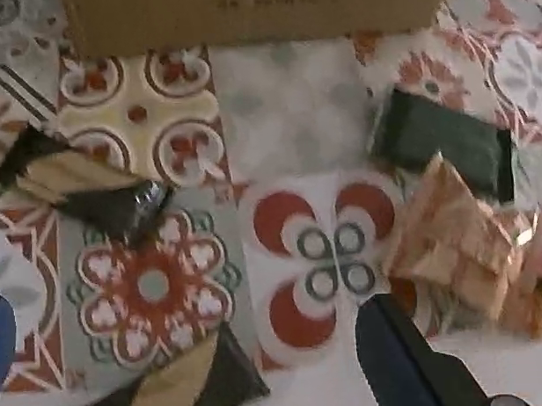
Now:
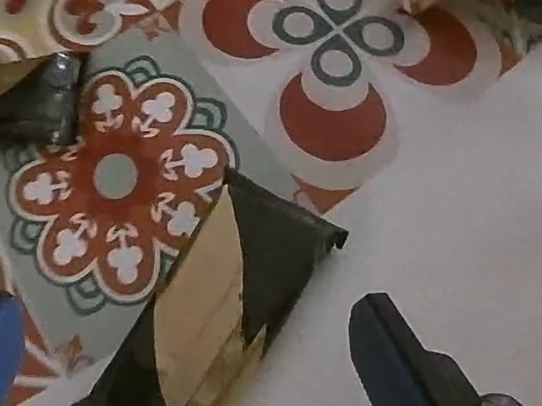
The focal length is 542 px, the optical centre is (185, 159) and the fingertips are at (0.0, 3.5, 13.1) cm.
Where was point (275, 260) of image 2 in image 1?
[224, 389]
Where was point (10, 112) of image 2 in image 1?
[103, 204]
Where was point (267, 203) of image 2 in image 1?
[234, 351]
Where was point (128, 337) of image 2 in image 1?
[119, 389]
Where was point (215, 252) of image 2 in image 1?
[193, 366]
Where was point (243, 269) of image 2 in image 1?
[204, 384]
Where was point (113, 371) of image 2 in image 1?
[100, 403]
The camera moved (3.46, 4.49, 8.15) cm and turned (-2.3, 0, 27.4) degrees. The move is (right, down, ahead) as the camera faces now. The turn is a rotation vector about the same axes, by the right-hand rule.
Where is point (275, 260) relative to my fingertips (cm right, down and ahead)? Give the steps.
In image 1: (224, 389)
Lens distortion: too large to triangulate
Estimated depth ≈ 14.2 cm
Right of the camera = (x - centre x) * depth / focal length = (275 - 185) * 14.2 / 542 = 2.4 cm
Down from the camera = (y - centre y) * depth / focal length = (260 - 159) * 14.2 / 542 = 2.6 cm
Offset = (right, down, depth) - fingertips = (2.4, 2.6, 14.2) - (0.0, 3.5, 13.1) = (2.4, -0.9, 1.1) cm
Would closing now pinch that exact spot? maybe
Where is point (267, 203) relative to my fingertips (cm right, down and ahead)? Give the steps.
In image 1: (234, 351)
Lens distortion: too large to triangulate
Estimated depth ≈ 14.9 cm
Right of the camera = (x - centre x) * depth / focal length = (267 - 185) * 14.9 / 542 = 2.3 cm
Down from the camera = (y - centre y) * depth / focal length = (203 - 159) * 14.9 / 542 = 1.2 cm
Offset = (right, down, depth) - fingertips = (2.3, 1.2, 14.9) - (0.0, 3.5, 13.1) = (2.3, -2.3, 1.8) cm
Would closing now pinch that exact spot? no
